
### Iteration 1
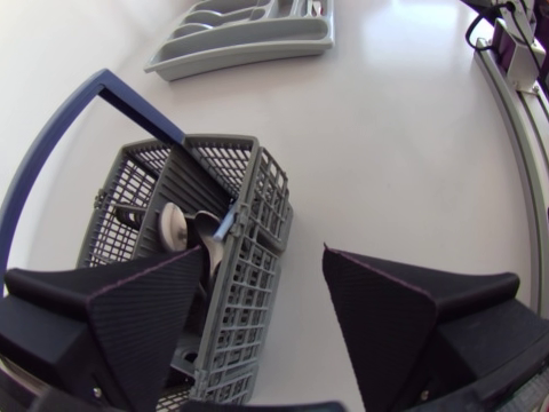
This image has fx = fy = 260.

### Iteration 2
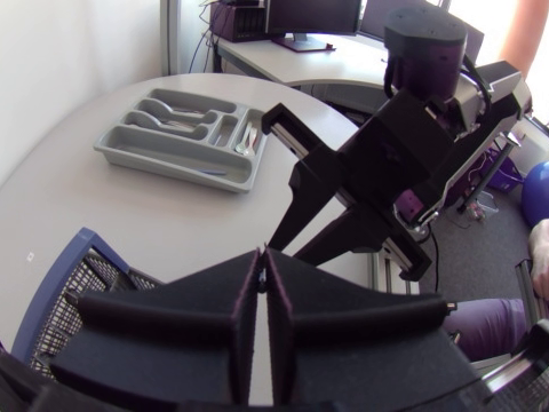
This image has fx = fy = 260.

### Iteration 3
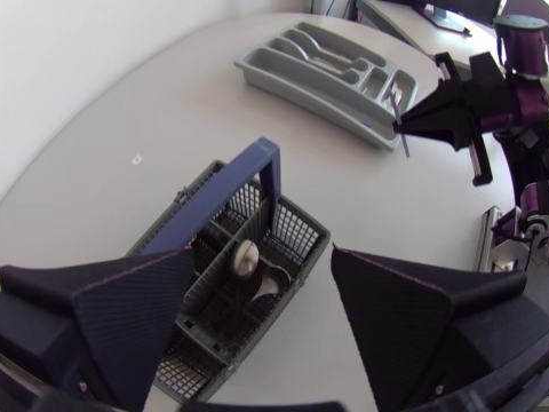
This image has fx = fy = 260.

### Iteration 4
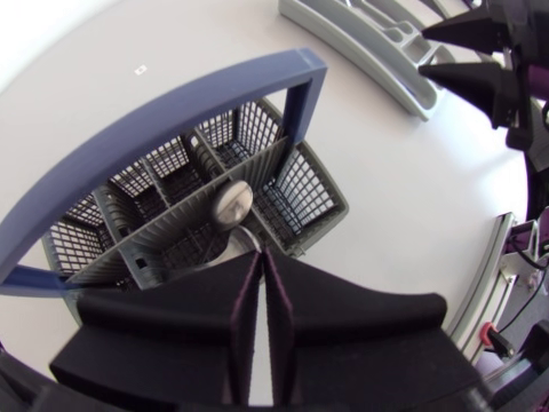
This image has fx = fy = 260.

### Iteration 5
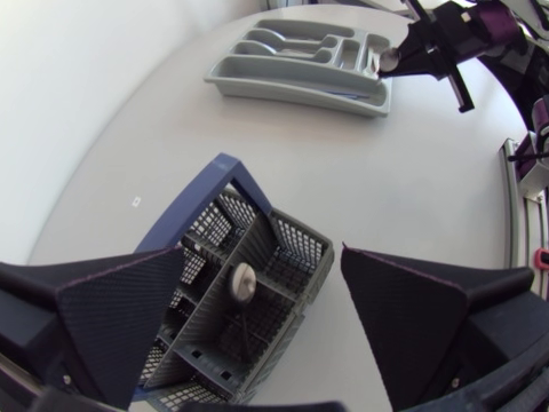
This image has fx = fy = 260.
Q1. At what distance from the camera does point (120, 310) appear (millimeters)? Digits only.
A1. 63

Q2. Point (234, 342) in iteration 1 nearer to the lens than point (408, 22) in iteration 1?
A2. yes

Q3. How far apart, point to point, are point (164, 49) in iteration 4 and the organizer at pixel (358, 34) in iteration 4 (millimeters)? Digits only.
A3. 348

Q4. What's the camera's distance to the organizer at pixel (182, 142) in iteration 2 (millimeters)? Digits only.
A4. 509

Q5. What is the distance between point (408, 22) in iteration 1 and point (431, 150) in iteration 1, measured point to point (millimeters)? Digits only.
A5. 291

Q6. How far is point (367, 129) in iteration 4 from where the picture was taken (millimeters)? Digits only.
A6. 353

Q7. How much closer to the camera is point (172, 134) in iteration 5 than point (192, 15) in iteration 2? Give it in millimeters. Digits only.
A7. 594

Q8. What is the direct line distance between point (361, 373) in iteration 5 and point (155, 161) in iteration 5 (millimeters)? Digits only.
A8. 488

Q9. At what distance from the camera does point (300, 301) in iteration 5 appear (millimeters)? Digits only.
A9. 204

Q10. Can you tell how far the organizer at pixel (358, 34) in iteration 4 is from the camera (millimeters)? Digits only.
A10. 386

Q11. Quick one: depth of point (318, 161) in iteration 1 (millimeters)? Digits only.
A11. 283

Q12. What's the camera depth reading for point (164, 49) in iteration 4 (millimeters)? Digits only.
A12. 341

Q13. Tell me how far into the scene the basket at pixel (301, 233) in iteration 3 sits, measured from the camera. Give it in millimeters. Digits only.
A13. 292

